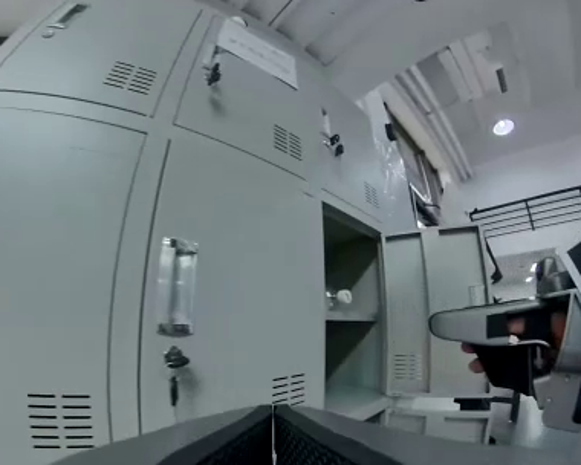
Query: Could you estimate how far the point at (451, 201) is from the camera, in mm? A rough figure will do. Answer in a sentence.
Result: Relative to the camera, the point at (451, 201) sits at a depth of 1295 millimetres.
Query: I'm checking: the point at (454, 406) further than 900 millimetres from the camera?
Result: No
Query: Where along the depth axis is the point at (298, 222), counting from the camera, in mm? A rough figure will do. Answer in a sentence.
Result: The distance from the camera to the point at (298, 222) is 406 millimetres.
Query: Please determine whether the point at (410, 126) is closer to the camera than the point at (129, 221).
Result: No
